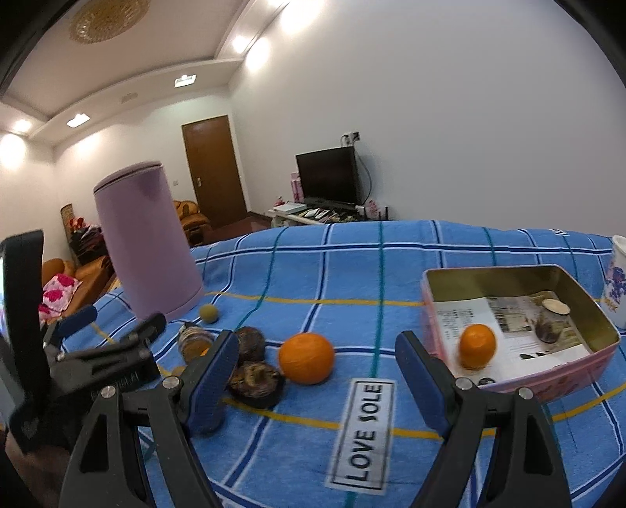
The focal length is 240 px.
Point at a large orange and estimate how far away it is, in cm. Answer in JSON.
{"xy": [307, 358], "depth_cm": 17.6}
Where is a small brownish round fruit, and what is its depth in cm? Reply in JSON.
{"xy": [208, 313], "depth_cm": 28.1}
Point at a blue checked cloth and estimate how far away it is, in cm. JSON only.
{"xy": [352, 258], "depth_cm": 31.3}
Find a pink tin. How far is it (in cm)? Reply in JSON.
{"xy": [493, 270], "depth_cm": 21.3}
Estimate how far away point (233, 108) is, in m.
3.44
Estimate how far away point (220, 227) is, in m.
4.15
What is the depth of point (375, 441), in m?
0.13
